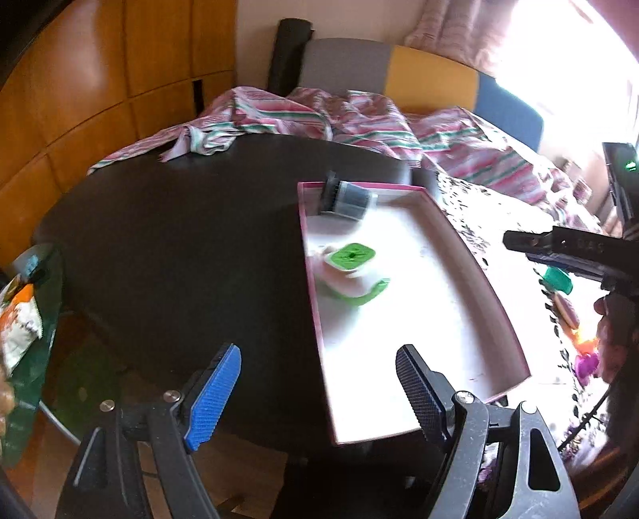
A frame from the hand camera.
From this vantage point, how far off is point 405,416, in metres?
0.161 m

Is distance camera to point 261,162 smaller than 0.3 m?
no

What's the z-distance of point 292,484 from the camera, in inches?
5.2 in

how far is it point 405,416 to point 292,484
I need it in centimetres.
10.1 cm

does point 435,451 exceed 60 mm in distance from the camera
yes

